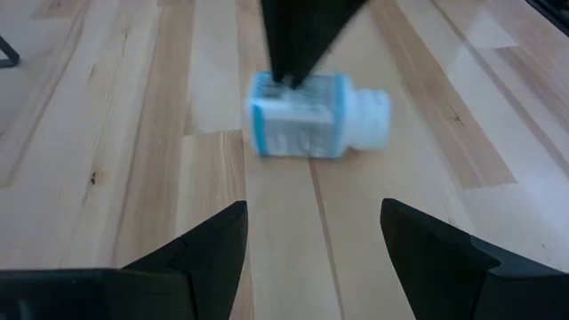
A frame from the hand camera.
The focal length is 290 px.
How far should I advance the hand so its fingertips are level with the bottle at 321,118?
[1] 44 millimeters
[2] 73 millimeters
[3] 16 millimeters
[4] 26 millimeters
2

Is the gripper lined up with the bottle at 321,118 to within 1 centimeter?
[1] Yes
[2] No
2

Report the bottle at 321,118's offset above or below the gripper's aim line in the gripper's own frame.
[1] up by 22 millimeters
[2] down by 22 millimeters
1

